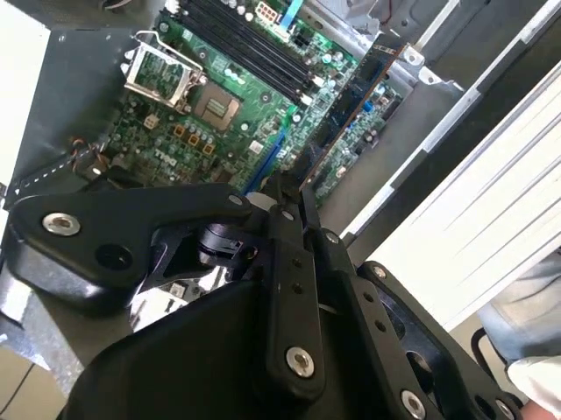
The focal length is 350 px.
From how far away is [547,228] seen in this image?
1.440 feet

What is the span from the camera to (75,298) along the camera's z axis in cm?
6.5

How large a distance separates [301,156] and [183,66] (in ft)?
0.775

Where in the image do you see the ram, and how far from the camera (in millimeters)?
[359, 97], 145 millimeters

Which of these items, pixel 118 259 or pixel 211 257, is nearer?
pixel 118 259

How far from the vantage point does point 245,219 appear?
0.111 meters

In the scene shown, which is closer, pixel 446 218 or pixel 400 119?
pixel 400 119

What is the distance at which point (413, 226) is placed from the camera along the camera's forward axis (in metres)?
0.442

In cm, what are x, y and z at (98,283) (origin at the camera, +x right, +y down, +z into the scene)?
(-3.3, 1.4, 6.3)

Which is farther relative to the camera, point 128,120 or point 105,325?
point 128,120

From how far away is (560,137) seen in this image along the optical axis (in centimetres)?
38.3

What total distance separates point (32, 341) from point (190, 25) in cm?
33.3

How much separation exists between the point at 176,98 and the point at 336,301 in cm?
32.5

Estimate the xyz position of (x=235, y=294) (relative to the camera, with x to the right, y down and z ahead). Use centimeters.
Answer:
(-1.0, 2.0, 8.1)

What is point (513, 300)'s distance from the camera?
66.9 centimetres

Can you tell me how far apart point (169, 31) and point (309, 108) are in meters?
0.158

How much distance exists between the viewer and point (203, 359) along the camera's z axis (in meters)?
0.063

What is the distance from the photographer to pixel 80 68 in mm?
267
